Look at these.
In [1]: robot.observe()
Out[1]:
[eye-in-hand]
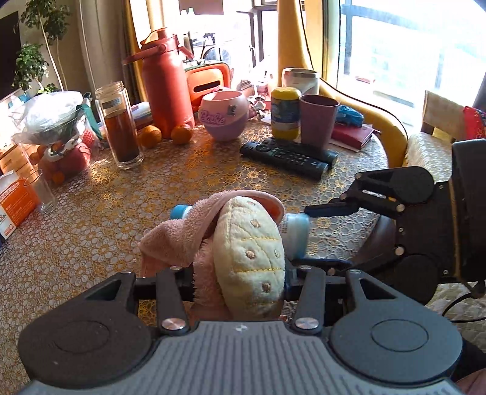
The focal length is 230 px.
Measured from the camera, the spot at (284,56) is 839 mm away.
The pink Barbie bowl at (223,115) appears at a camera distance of 413 mm.
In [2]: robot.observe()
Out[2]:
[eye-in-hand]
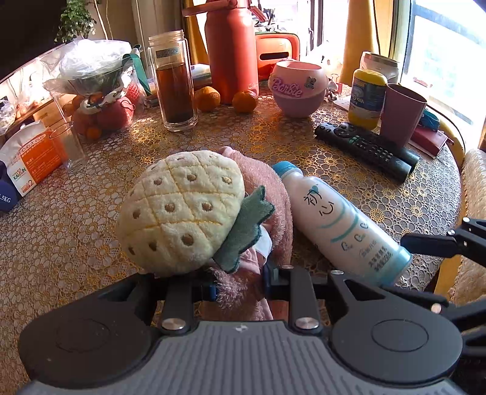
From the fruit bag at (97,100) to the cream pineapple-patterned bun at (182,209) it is 434 mm.
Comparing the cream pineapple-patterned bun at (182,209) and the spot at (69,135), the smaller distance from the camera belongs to the cream pineapple-patterned bun at (182,209).
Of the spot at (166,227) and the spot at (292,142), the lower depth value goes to the spot at (166,227).
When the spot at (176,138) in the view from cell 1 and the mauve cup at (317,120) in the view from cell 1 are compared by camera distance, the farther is the spot at (176,138) in the view from cell 1.
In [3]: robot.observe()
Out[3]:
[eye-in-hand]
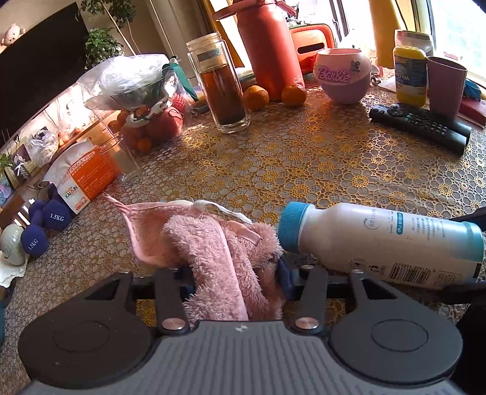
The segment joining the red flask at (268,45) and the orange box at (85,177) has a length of 427 mm.
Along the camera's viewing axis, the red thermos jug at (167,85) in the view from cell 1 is 435 mm out.
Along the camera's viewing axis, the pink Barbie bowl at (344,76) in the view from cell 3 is 292 mm out.
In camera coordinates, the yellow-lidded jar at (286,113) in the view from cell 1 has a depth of 411 mm.
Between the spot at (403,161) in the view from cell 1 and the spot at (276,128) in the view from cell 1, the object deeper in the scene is the spot at (403,161) in the view from cell 1.
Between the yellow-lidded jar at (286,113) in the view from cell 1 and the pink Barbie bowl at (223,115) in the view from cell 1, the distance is 121 mm.
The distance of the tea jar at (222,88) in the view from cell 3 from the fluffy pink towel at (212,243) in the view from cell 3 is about 305 mm.
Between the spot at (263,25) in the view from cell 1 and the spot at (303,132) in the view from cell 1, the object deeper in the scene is the spot at (263,25) in the view from cell 1.
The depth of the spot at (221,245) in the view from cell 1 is 98 mm.
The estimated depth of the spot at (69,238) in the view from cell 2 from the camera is 224 mm.
